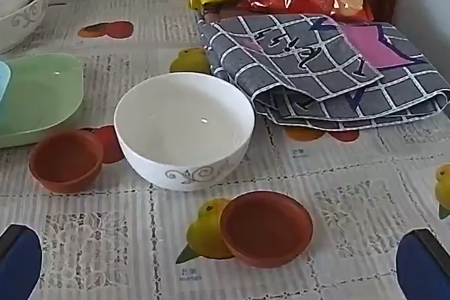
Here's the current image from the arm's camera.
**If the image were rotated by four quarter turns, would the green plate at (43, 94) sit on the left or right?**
left

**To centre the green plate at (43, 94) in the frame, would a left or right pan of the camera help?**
left

